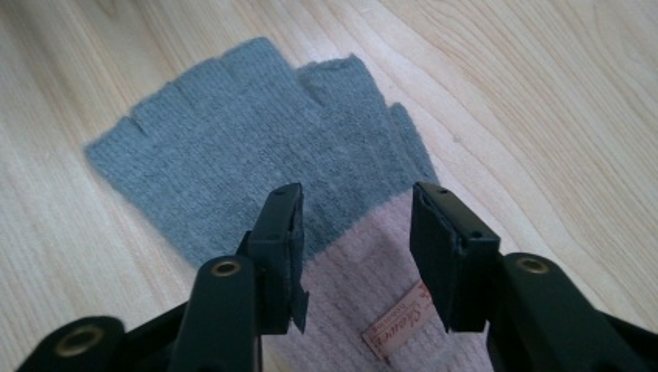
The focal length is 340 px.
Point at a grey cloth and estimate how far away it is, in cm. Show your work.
Location: (252, 127)
Endpoints: (153, 222), (375, 86)
Size in the image = sqrt((375 - 153)^2 + (222 - 86)^2) = 260 px
True size ≈ 11.4 cm
Distance = focal length * true size / size in the image = 340 * 11.4 / 260 = 14.9 cm
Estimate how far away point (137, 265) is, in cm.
13.5
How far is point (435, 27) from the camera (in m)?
0.176
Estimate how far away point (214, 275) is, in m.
0.065
